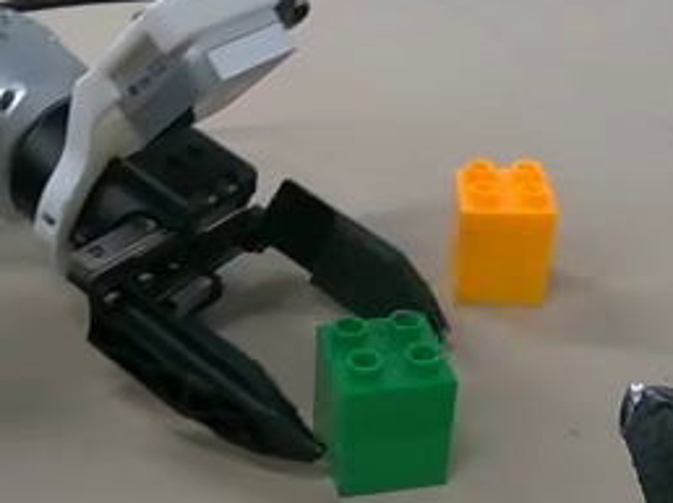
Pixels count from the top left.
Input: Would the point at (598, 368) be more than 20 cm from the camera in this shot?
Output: yes
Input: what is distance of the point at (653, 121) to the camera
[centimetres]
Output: 49.7 cm
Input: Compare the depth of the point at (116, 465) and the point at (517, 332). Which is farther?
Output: the point at (517, 332)
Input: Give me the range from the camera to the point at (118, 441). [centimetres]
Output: 29.4 cm
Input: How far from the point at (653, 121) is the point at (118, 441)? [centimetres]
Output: 30.9 cm
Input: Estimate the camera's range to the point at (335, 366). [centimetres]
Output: 26.9 cm
